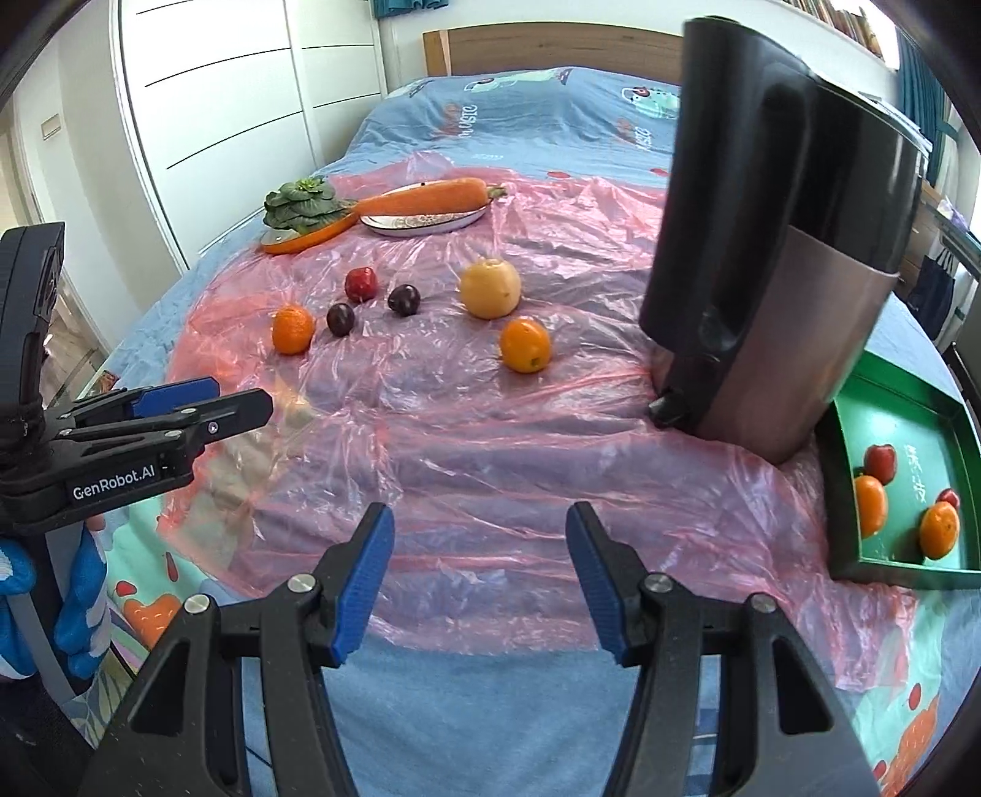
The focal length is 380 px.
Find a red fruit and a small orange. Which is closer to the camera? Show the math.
Red fruit: pixel (362, 281), depth ≈ 33.8 cm
Small orange: pixel (526, 350), depth ≈ 25.6 cm
Compare the depths: 25.6 < 33.8
Closer: small orange
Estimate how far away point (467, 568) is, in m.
0.18
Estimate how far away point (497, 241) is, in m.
0.37
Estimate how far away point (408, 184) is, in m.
0.56
